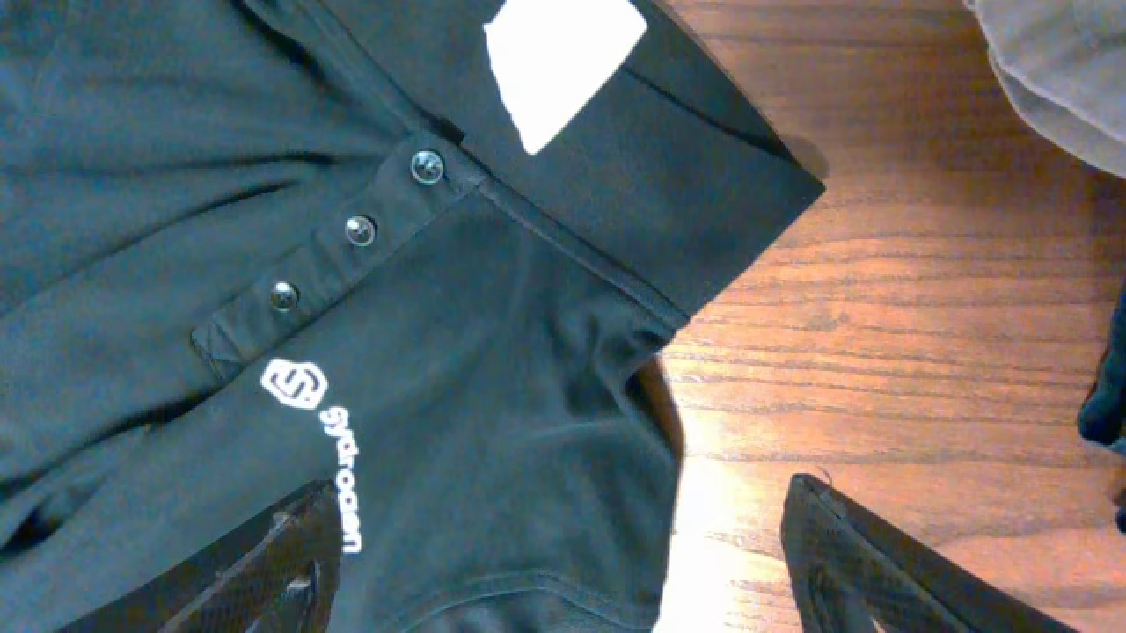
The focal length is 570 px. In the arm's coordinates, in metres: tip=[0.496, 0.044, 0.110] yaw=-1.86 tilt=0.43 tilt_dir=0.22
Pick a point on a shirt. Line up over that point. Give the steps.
Shirt: at (338, 296)
Going straight down, the gripper lands at: (627, 393)
Offset right in the picture ≈ -0.111 m
Offset up in the picture ≈ 0.034 m
Picture right, in the arm's axes = (cos(yaw), sin(yaw)) = (cos(-1.86), sin(-1.86)) = (-0.285, -0.958)
Picture up, in the arm's axes = (-sin(yaw), cos(yaw)) = (0.958, -0.285)
Move = offset right × picture right + offset up × picture up = -0.111 × (-0.285, -0.958) + 0.034 × (0.958, -0.285) = (0.064, 0.097) m
New position = tip + move = (0.496, 0.044) + (0.064, 0.097) = (0.560, 0.141) m
Length of the move = √(0.064² + 0.097²) = 0.116 m
Already lined up (within 0.02 m)? 0.116 ≥ 0.02, so no
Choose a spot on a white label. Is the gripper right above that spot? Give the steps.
White label: at (560, 41)
Going straight down, the gripper lands at: (627, 393)
Offset right in the picture ≈ -0.024 m
Offset up in the picture ≈ 0.123 m
Picture right, in the arm's axes = (cos(yaw), sin(yaw)) = (cos(-1.86), sin(-1.86)) = (-0.285, -0.958)
Picture up, in the arm's axes = (-sin(yaw), cos(yaw)) = (0.958, -0.285)
Move = offset right × picture right + offset up × picture up = -0.024 × (-0.285, -0.958) + 0.123 × (0.958, -0.285) = (0.125, -0.012) m
New position = tip + move = (0.496, 0.044) + (0.125, -0.012) = (0.621, 0.032) m
Length of the move = √(0.125² + (-0.012)²) = 0.126 m
Lined up (within 0.02 m)? 0.126 ≥ 0.02, so no
